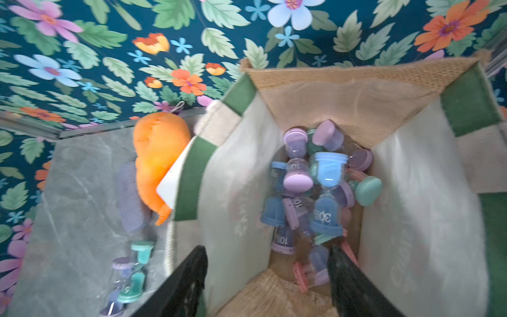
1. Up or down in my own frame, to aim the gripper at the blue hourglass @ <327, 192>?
Down
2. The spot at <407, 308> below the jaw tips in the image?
Yes
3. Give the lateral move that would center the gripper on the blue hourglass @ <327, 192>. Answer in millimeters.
Right 98 millimeters
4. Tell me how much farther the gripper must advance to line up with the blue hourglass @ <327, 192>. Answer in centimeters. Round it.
15 centimeters
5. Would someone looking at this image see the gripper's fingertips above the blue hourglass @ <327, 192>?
No
